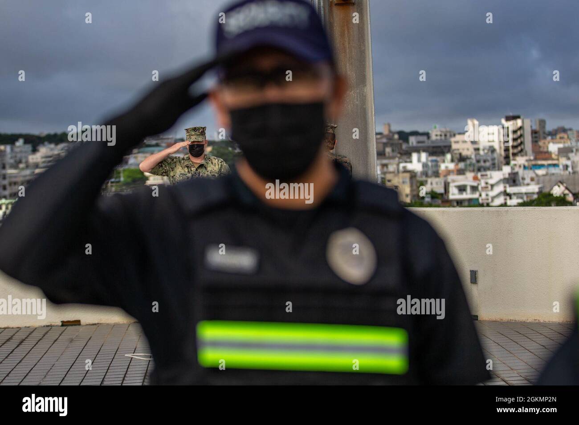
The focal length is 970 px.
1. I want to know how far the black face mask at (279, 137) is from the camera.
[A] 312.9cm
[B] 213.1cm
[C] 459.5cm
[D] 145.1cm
[D]
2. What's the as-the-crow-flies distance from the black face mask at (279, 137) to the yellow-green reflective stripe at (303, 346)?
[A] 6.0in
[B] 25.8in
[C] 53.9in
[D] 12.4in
[D]
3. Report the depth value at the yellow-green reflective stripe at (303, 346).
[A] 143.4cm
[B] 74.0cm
[A]
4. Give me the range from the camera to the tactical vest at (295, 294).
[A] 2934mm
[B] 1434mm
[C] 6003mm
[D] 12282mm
[B]
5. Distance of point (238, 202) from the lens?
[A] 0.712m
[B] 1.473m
[B]
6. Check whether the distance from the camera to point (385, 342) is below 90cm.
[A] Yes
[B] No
[B]
